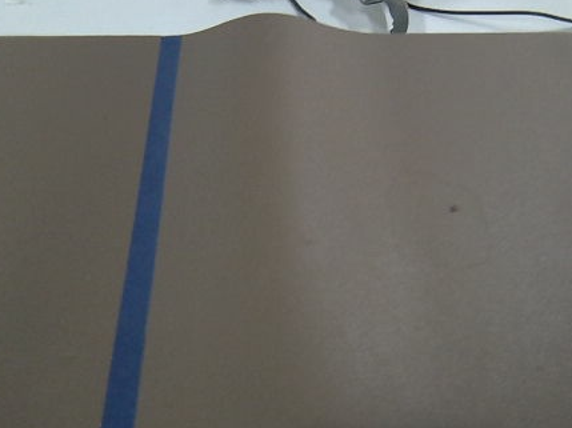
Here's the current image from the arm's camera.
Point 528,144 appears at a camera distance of 28 cm.
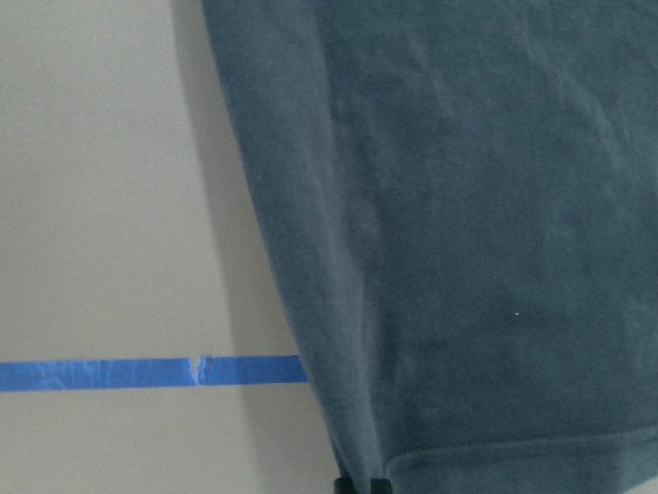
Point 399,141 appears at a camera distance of 19 cm.
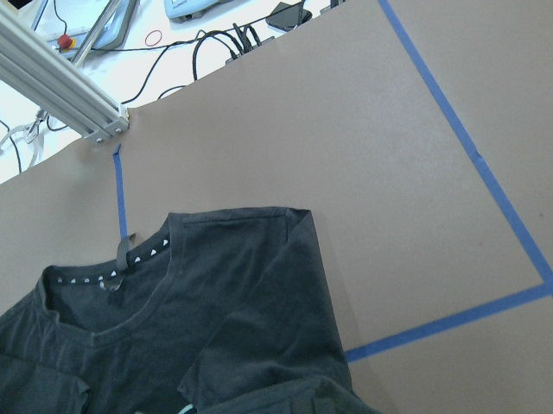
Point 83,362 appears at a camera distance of 44 cm.
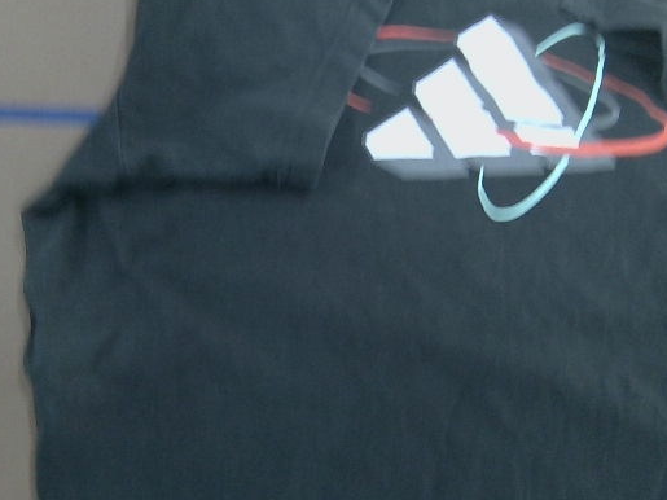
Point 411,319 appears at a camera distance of 33 cm.
